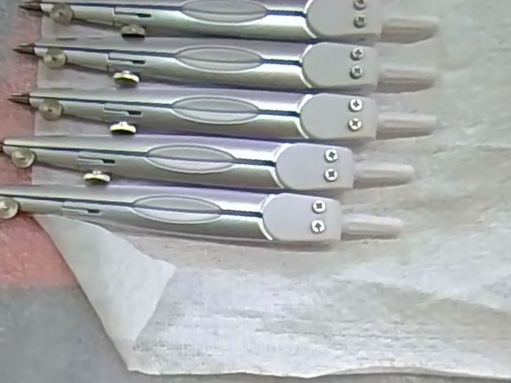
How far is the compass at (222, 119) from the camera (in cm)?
18.8
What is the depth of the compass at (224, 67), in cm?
19.0
